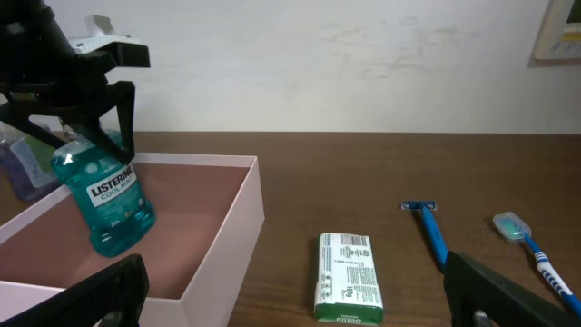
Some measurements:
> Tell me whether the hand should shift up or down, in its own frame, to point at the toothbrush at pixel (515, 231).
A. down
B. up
A.
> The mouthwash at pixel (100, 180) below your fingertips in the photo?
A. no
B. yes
A.
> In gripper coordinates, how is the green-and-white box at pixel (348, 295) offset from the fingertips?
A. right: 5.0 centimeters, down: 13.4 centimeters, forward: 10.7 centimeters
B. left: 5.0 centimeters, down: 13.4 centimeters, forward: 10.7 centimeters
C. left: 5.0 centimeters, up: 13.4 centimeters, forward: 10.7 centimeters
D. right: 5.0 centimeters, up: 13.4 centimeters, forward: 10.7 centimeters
A.
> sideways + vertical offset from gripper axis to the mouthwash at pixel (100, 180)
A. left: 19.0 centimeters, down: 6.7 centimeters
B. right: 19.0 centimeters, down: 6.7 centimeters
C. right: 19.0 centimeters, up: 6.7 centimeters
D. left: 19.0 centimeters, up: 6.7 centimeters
A.
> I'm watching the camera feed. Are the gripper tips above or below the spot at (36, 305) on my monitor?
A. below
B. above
B.
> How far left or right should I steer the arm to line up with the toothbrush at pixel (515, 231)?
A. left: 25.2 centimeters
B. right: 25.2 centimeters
B.
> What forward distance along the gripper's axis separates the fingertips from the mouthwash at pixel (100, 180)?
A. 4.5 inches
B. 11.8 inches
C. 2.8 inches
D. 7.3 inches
D.
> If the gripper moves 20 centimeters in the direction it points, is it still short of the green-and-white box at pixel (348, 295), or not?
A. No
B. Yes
A.
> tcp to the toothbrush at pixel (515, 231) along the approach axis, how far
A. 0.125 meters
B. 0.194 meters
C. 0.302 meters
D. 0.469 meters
B.
